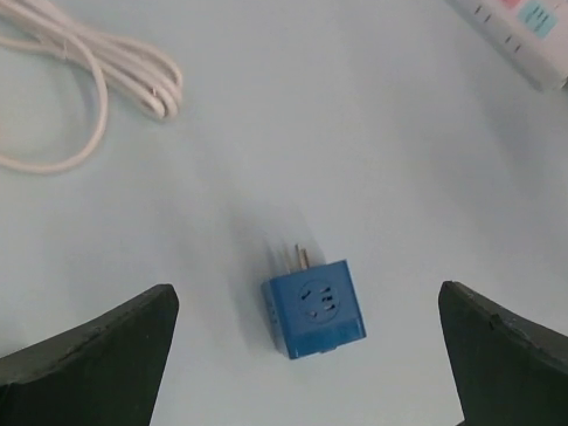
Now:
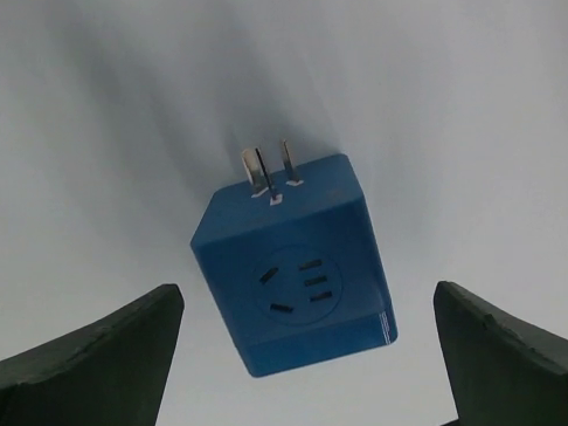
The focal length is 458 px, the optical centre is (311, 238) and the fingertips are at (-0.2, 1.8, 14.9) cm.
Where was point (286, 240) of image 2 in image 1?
[314, 277]
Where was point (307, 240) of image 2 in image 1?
[324, 277]
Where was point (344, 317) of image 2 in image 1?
[340, 319]
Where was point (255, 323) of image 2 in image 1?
[297, 322]
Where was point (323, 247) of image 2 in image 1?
[332, 280]
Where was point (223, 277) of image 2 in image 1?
[283, 295]
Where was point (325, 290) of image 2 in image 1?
[332, 304]
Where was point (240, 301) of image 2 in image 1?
[290, 309]
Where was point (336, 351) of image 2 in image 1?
[335, 341]
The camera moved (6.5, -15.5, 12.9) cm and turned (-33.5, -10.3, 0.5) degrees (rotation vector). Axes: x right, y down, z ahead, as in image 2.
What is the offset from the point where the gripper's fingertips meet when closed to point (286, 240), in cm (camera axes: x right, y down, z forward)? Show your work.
Same point in image 1: (314, 277)
Lens distortion: small
Without the rotation = (314, 277) rotated by (33.5, 10.3, -0.5) degrees = (405, -15)
Shift in y = -15 − 240 = -255 px
Pixels from centre = -15 − 238 = -253 px
Depth = (focal length × move down − pixels from centre × move ahead) / shift = (458 × (-15.5) − (-253) × 12.9) / (-255) = (-7099 − (-3263.7)) / (-255) = -3835.3 / (-255) = 15.0 cm
Right of the camera = (x − centre x) × depth / focal length = (286 − 311) × 15.0 / 458 = -0.8 cm
Down from the camera = (y − centre y) × depth / focal length = (240 − 238) × 15.0 / 458 = 0.1 cm
From the fingertips = (right, down, depth) − fingertips = (-0.8, 0.1, 15.0) − (-0.2, 1.8, 14.9) = (-0.6, -1.7, 0.1) cm
Between the fingers? maybe
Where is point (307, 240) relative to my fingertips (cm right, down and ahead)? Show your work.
Same point in image 1: (324, 277)
Lens distortion: small
Without the rotation = (324, 277) rotated by (33.5, 10.3, -0.5) degrees = (417, -16)
Shift in y = -16 − 240 = -256 px
Pixels from centre = -16 − 238 = -254 px
Depth = (focal length × move down − pixels from centre × move ahead) / shift = (458 × (-15.5) − (-254) × 12.9) / (-256) = (-7099 − (-3276.6)) / (-256) = -3822.4 / (-256) = 14.9 cm
Right of the camera = (x − centre x) × depth / focal length = (307 − 311) × 14.9 / 458 = -0.1 cm
Down from the camera = (y − centre y) × depth / focal length = (240 − 238) × 14.9 / 458 = 0.1 cm
From the fingertips = (right, down, depth) − fingertips = (-0.1, 0.1, 14.9) − (-0.2, 1.8, 14.9) = (0.1, -1.7, 0.0) cm
Between the fingers? maybe
